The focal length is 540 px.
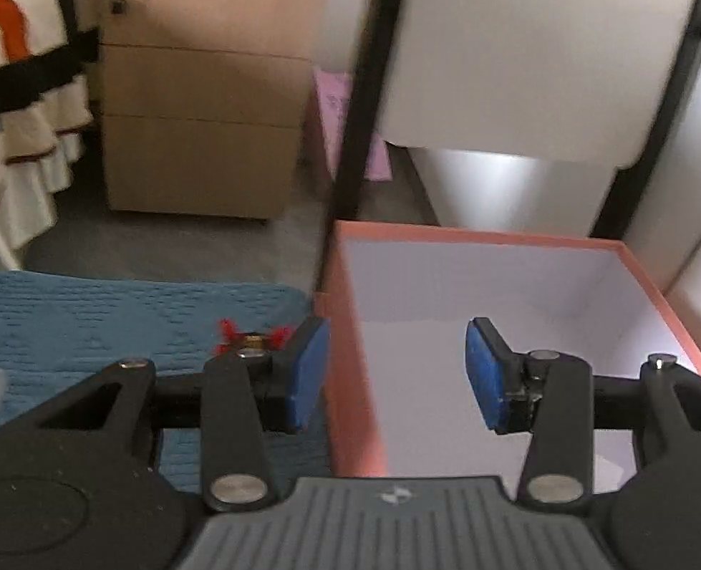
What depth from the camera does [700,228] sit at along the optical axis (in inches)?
18.05

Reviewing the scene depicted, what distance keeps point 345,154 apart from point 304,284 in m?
0.706

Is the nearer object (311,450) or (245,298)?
(311,450)

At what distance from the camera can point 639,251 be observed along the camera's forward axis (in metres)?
0.547

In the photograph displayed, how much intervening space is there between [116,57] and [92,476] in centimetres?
100.7

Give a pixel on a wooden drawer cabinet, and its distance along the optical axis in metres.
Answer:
(206, 84), 0.950 metres

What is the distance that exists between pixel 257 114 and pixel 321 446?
76.5cm

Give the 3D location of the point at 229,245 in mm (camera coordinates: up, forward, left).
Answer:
(81, 1166, 267)

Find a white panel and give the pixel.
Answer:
[543,6]

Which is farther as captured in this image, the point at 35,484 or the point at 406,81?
the point at 406,81

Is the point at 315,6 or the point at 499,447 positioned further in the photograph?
the point at 315,6

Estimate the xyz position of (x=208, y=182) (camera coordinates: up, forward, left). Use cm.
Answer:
(21.1, 111.3, 30.7)

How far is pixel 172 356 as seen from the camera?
0.468 meters

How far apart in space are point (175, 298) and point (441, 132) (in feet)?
0.978

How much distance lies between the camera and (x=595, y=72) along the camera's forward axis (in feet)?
1.408

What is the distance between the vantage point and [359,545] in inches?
2.20

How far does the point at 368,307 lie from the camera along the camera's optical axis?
0.521 metres

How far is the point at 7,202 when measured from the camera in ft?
2.275

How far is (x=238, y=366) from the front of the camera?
0.322ft
